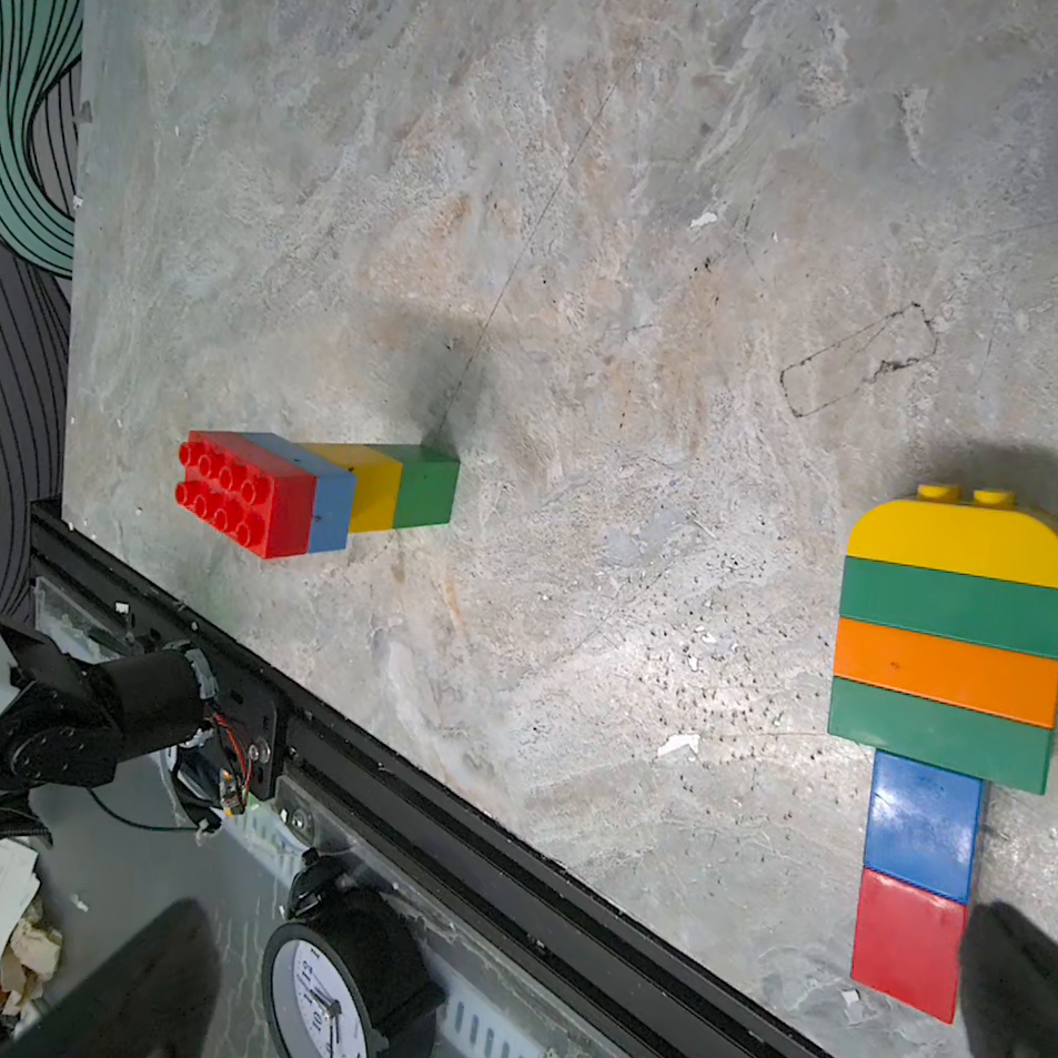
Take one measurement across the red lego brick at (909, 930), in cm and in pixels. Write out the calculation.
Actual size: about 3.7 cm
Edges: (901, 1000), (915, 887)
Apparent size = sqrt((915 - 901)^2 + (1000 - 887)^2) = 114 px
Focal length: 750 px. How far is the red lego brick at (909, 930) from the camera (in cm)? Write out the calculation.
Distance from the camera = focal length * actual size / apparent size = 750 * 3.7 / 114 = 24.3 cm
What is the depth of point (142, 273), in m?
0.56
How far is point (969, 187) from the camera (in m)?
0.25
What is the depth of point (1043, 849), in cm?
24.7
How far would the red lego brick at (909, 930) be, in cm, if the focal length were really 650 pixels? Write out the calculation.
Distance from the camera = focal length * actual size / apparent size = 650 * 3.7 / 114 = 21.1 cm
